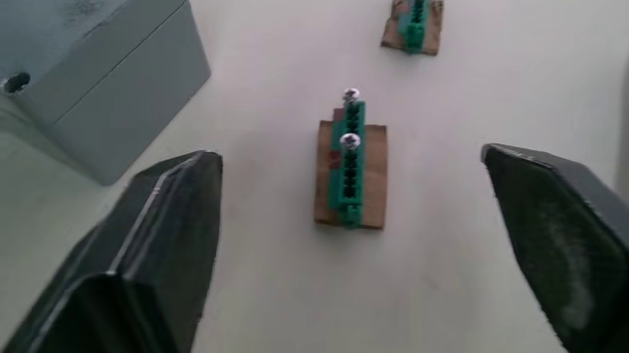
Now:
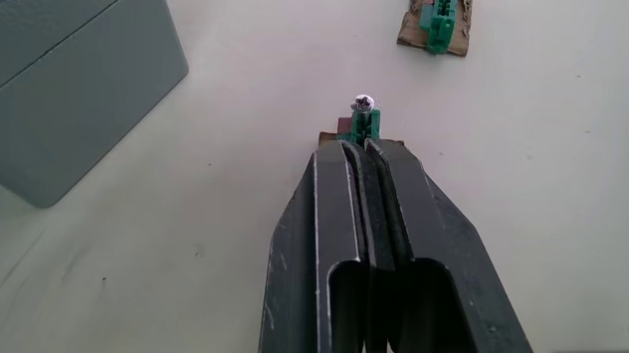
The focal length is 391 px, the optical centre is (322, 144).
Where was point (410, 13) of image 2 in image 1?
[391, 19]
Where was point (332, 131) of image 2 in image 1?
[329, 119]
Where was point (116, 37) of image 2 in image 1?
[160, 51]
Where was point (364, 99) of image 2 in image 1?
[351, 92]
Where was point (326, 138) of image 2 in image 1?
[325, 125]
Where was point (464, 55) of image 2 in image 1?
[435, 54]
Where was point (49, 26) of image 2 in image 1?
[117, 47]
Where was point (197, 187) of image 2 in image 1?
[226, 165]
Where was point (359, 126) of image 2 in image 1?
[349, 114]
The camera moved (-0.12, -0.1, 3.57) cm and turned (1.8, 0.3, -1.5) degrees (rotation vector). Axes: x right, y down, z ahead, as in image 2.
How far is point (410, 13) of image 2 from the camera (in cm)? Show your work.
Match in image 1: (391, 19)
Lens distortion: small
Corrected for the turn = (391, 19) rotated by (-1.8, -0.3, 1.5) degrees = (391, 34)
Shift in y = 34 - 13 = 21 px
Pixels from centre = 34 - 144 = -110 px
Depth = (focal length · move down - pixels from centre · move ahead) / shift = (391 · (-0.1) - (-110) · 3.57) / 21 = (-39.1 - (-392.7)) / 21 = 353.6 / 21 = 16.8 cm
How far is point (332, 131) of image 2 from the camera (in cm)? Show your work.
Match in image 1: (329, 119)
Lens distortion: small
Corrected for the turn = (329, 119) rotated by (-1.8, -0.3, 1.5) degrees = (327, 131)
Shift in x = 327 - 332 = -5 px, too small to triangulate
Depth ≈ 12.8 cm
